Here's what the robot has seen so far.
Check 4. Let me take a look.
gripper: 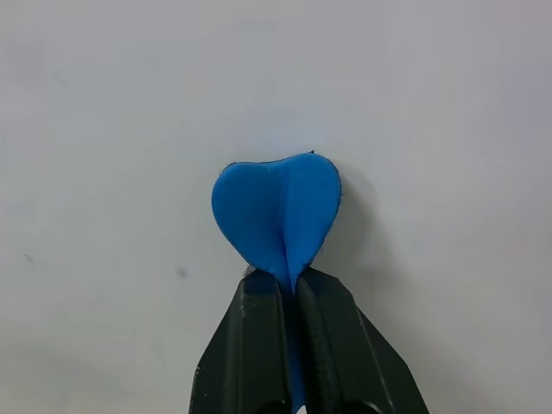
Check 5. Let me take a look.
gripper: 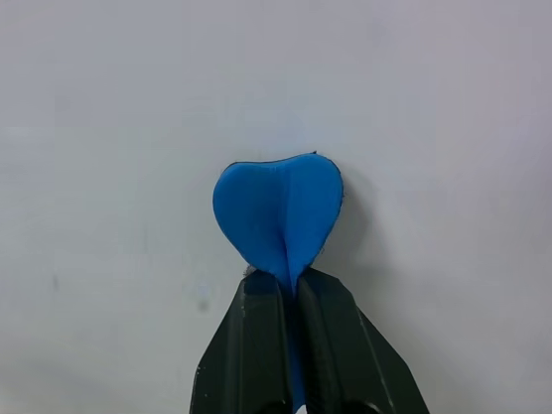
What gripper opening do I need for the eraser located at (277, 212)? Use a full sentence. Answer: The true width of the eraser located at (277, 212) is 2.8 cm.
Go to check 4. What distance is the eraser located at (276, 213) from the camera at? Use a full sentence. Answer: The eraser located at (276, 213) has a depth from the camera of 9.2 cm.
